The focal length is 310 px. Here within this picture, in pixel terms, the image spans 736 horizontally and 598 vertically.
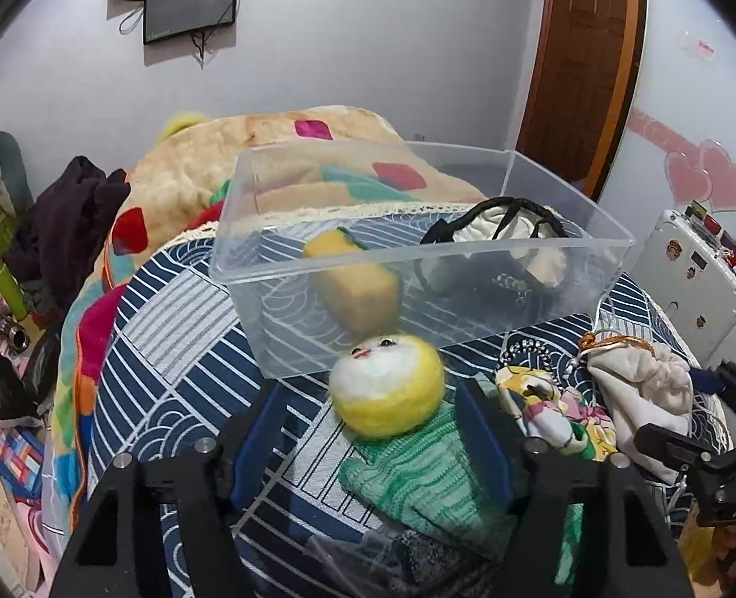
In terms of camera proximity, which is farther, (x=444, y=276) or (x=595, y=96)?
(x=595, y=96)

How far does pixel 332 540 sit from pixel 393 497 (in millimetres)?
39

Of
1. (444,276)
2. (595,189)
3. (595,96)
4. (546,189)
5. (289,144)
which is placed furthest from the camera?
(595,96)

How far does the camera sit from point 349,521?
0.103m

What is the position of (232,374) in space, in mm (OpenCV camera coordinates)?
(-70, 39, 146)

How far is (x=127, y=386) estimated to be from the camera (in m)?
0.131

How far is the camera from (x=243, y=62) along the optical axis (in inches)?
38.08

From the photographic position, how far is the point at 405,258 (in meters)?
0.110

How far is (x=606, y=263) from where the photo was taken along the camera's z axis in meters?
0.159

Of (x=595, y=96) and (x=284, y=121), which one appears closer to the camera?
(x=284, y=121)

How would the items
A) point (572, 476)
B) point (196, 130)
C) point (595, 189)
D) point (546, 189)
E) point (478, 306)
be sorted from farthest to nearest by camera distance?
1. point (595, 189)
2. point (196, 130)
3. point (546, 189)
4. point (478, 306)
5. point (572, 476)

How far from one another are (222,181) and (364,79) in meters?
1.211

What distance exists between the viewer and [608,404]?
136 millimetres

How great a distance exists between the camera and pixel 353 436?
131 mm

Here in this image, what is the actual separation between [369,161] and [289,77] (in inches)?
51.28

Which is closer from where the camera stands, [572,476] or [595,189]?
[572,476]

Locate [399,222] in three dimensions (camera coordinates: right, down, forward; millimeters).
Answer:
(28, -69, 270)

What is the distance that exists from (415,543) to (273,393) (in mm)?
72

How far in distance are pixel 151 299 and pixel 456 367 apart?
20.7cm

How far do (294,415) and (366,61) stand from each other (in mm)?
1633

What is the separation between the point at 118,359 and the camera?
0.475ft

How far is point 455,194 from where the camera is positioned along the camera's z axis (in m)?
0.295

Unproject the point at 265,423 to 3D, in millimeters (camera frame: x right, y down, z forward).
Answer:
(-33, 39, 89)
